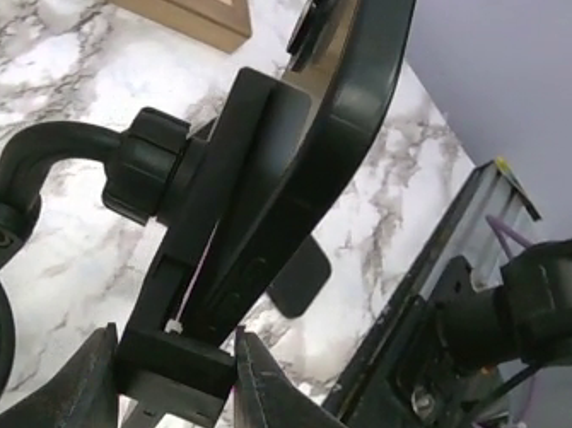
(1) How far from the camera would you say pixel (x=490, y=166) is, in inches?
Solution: 32.4 inches.
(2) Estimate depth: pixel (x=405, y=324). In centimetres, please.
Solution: 56.5 centimetres.
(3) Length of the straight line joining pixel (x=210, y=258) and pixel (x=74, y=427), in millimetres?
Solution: 47 millimetres.
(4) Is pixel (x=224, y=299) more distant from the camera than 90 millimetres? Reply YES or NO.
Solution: YES.
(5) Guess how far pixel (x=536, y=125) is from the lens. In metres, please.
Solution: 0.793 metres.
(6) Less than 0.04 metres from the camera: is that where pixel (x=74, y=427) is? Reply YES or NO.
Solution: NO.
